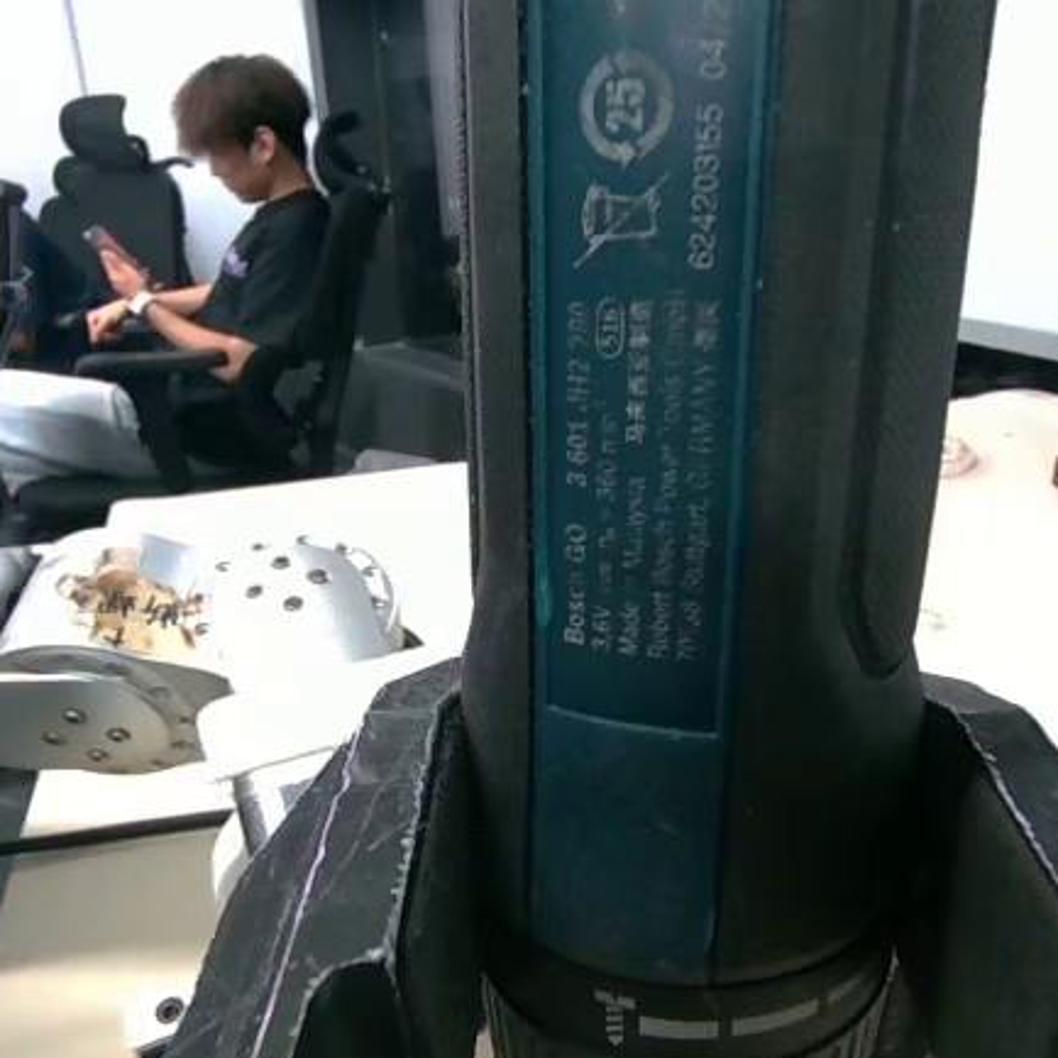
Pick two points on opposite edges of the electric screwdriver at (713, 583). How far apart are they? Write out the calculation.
Real size ≈ 3.1 cm
Opposite edges: (475, 583), (919, 583)
Size in pixels = 919 − 475 = 444 px
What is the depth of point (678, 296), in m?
0.059
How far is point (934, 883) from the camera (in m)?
0.076
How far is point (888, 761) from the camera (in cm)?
7.2
